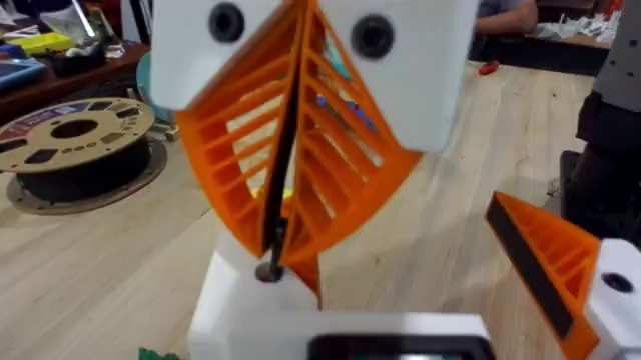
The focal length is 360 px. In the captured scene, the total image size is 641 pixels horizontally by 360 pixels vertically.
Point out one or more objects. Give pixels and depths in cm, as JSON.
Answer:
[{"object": "small dark screw", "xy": [268, 269], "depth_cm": 16.3}]

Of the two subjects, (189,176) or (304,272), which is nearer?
(304,272)

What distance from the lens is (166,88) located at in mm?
130

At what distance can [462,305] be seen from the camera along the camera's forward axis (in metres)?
0.333

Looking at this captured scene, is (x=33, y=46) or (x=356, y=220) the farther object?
(x=33, y=46)

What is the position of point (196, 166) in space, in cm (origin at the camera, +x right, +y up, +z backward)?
(-4.8, 0.7, -14.4)

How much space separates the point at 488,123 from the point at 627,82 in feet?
0.970

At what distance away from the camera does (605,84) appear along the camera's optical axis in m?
0.348

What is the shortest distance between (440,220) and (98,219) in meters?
0.404

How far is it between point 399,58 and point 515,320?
304 mm

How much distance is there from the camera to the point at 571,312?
13.8 centimetres

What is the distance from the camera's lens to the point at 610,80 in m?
0.343

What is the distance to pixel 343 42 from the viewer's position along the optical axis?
0.112 meters

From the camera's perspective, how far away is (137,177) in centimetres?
49.8

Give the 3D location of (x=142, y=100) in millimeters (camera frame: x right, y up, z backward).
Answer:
(-299, 142, -623)

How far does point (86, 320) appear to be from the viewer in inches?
12.82

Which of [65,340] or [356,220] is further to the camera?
[65,340]

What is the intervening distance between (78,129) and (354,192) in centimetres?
51.2
